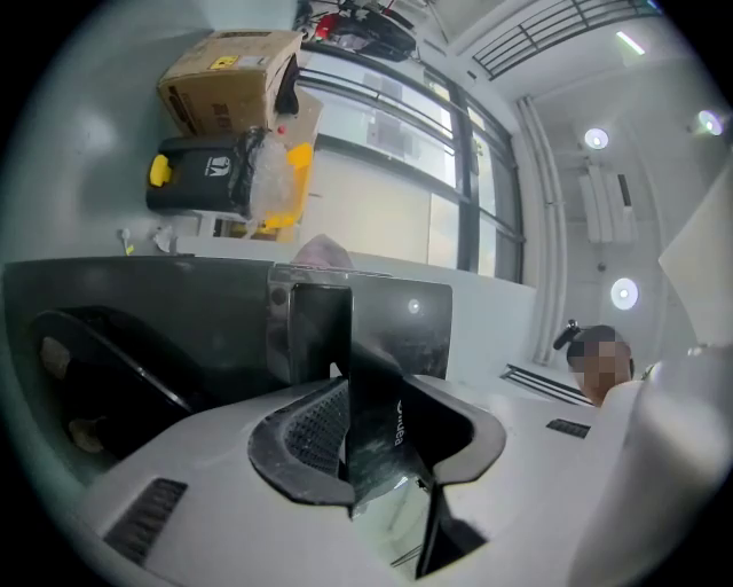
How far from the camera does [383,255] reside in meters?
1.547

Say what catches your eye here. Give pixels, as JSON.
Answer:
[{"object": "detergent drawer", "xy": [401, 334]}]

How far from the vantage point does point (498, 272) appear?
2.514 m

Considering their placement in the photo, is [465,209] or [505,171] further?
[505,171]

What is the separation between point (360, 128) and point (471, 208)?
1.572m

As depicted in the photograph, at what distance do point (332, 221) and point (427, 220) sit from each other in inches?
40.29

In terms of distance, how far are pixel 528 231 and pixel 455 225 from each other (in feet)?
7.619

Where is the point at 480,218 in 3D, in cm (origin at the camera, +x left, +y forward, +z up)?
(-154.2, 214.5, 101.4)

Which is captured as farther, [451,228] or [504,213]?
[504,213]

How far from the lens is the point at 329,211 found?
1.327m

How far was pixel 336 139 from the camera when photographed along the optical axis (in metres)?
1.219

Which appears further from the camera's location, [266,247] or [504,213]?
[504,213]

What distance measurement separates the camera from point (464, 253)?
77.32 inches

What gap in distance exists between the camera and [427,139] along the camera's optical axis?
1.668 meters

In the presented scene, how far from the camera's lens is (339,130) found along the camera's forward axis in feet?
4.113

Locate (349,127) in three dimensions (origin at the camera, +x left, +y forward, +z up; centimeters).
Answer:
(20.8, 128.5, 152.8)

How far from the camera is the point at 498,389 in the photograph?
1478mm

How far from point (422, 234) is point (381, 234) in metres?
0.478
